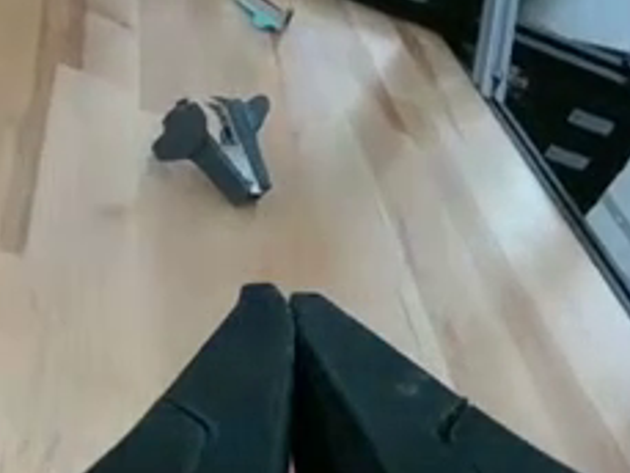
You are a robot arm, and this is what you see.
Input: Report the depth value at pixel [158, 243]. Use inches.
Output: 14.2 inches from the camera.
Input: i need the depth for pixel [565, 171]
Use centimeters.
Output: The depth is 92.3 centimeters.
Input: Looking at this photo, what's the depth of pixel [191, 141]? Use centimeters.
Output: 40.4 centimeters or so.
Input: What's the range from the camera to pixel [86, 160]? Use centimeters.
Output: Approximately 38.3 centimeters.
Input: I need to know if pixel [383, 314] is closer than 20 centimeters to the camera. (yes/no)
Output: No
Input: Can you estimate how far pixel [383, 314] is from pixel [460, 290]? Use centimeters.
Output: Around 6.5 centimeters, point to point.
